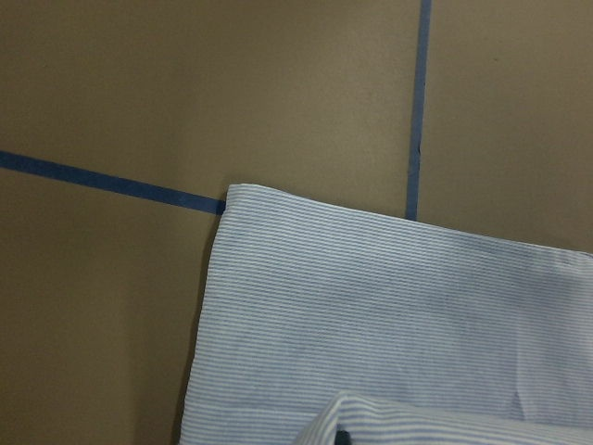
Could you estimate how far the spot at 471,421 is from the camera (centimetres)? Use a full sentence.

The estimated depth of the spot at 471,421 from the camera is 21.6 cm.

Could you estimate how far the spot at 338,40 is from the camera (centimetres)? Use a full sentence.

The estimated depth of the spot at 338,40 from the camera is 33.2 cm.

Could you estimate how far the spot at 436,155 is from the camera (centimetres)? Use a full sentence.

The estimated depth of the spot at 436,155 from the camera is 33.9 cm.

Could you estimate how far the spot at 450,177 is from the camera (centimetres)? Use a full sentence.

The estimated depth of the spot at 450,177 from the camera is 33.9 cm.

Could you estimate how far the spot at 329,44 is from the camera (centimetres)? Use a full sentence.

The estimated depth of the spot at 329,44 from the camera is 32.9 cm.

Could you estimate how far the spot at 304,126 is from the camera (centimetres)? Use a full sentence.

The estimated depth of the spot at 304,126 from the camera is 31.1 cm.

